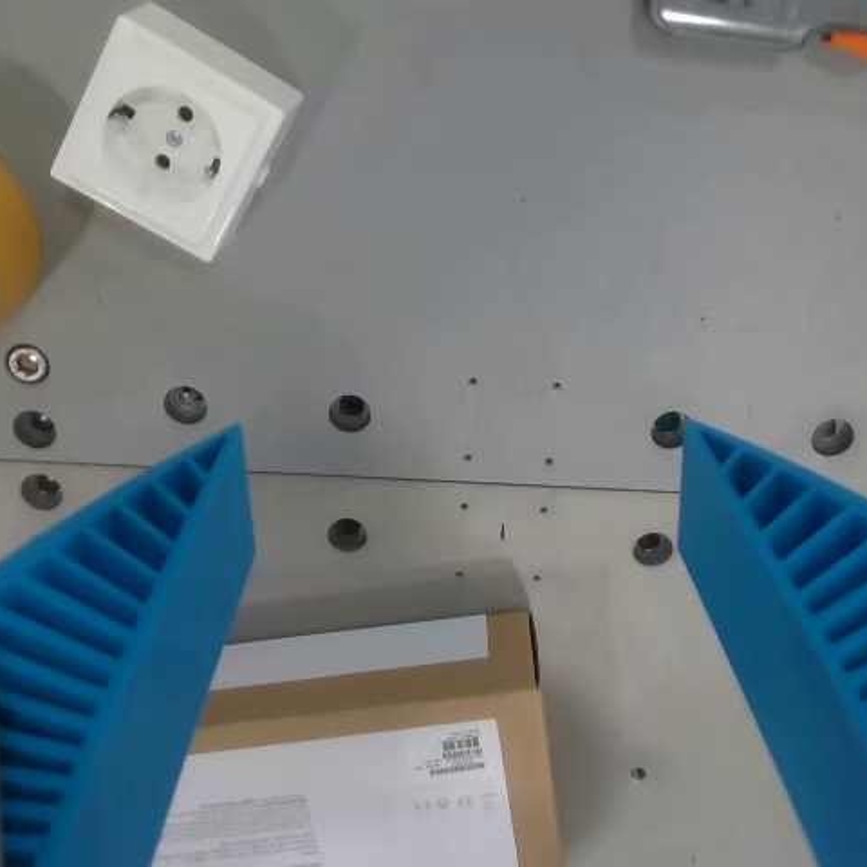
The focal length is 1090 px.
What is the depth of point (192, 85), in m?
0.369
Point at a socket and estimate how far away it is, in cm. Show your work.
Location: (179, 125)
Edges: (126, 215), (220, 46)
Apparent size = sqrt((220 - 126)**2 + (215 - 46)**2) = 193 px
True size ~ 6.9 cm
Distance = focal length * true size / apparent size = 1090 * 6.9 / 193 = 39.0 cm
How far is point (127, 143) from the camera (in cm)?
38.5
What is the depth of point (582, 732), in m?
0.547
